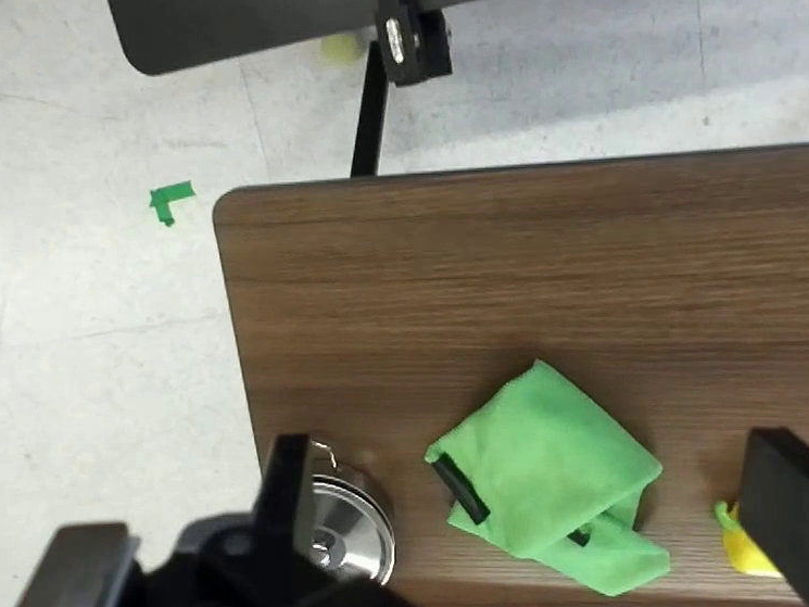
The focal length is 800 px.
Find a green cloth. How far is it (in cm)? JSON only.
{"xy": [553, 464], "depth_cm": 46.0}
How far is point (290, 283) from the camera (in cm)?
49.8
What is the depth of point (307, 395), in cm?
52.8
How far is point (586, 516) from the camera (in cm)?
45.3
